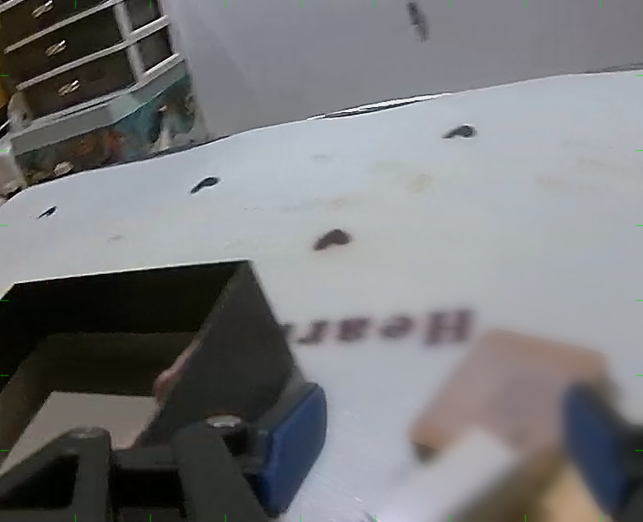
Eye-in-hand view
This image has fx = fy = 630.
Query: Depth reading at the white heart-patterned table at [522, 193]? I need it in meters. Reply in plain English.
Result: The white heart-patterned table at [522, 193] lies at roughly 0.420 meters from the camera.
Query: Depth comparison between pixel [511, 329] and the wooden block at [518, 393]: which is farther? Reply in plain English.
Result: Of pixel [511, 329] and the wooden block at [518, 393], the more remote from the camera is pixel [511, 329].
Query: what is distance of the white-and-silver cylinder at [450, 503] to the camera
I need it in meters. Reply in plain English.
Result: From the lens, the white-and-silver cylinder at [450, 503] is about 0.188 meters away.
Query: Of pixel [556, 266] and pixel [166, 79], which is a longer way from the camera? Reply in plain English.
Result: Between pixel [166, 79] and pixel [556, 266], the one that lies farther from the camera is pixel [166, 79].
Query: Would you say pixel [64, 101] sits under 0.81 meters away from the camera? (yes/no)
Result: no
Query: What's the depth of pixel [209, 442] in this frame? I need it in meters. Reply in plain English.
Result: The camera's distance to pixel [209, 442] comes out to 0.092 meters.
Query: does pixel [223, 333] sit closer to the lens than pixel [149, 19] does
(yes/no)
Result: yes
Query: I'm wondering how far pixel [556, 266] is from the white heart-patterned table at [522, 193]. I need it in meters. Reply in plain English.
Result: A string stretched from the white heart-patterned table at [522, 193] to pixel [556, 266] would measure 0.094 meters.
